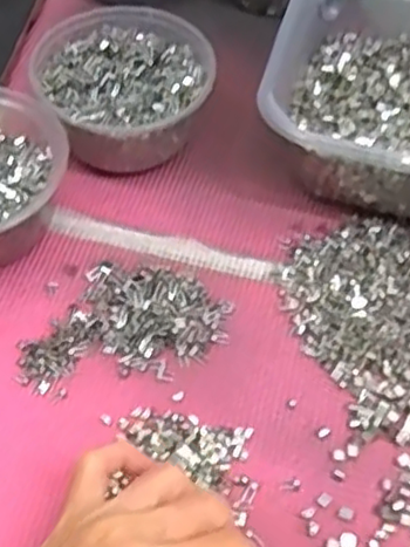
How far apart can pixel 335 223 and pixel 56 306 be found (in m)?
0.181

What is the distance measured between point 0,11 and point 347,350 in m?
0.489

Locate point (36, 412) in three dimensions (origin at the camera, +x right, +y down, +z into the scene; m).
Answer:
(-0.090, 0.075, 0.394)

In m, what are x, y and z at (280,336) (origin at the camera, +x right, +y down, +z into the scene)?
(0.043, 0.036, 0.426)

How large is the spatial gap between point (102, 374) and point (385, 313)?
164mm

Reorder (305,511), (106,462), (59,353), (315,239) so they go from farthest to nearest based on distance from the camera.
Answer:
(315,239) → (59,353) → (305,511) → (106,462)

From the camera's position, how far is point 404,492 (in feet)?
1.225

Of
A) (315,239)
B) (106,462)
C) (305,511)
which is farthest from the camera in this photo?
(315,239)

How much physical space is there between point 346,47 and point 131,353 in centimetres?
26.8

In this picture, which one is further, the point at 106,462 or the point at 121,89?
the point at 121,89

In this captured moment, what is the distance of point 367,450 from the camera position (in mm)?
387

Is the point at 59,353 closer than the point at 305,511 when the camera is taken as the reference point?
No

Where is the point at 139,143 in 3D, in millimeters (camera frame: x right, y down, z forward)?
(-40, -80, 459)

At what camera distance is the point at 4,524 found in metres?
0.363

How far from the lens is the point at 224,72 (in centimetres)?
61.9

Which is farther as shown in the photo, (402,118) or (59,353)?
(402,118)

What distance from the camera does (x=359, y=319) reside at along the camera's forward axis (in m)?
0.427

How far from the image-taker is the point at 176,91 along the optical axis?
0.477 meters

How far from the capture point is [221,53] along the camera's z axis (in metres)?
0.623

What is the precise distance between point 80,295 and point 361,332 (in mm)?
163

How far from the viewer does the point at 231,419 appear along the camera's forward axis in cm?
39.5

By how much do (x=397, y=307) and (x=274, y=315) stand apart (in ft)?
0.229

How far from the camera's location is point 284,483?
1.233 feet
